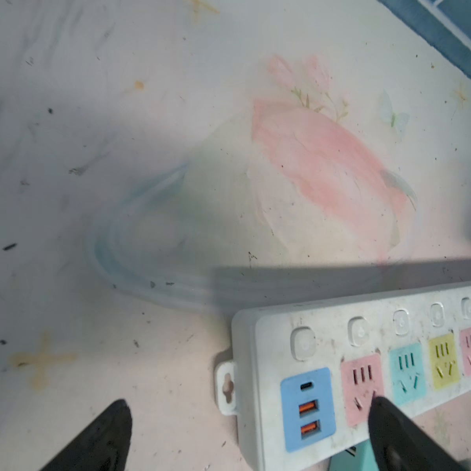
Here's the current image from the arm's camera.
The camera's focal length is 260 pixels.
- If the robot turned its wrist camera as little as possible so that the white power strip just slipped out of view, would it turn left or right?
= left
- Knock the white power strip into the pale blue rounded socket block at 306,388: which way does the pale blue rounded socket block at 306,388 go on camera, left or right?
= left
